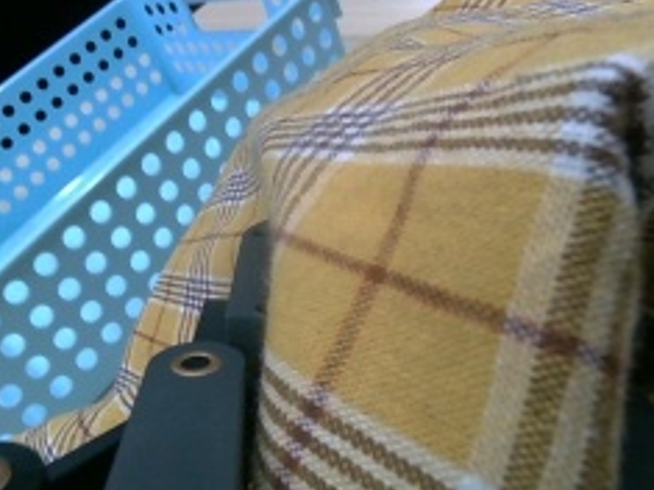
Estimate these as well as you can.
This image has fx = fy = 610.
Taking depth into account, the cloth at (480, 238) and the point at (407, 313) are 1.1 centimeters apart.
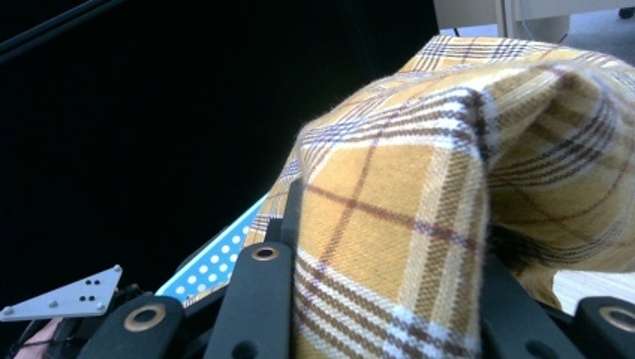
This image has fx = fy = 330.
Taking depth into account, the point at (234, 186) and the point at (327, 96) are 56.0 centimeters apart.
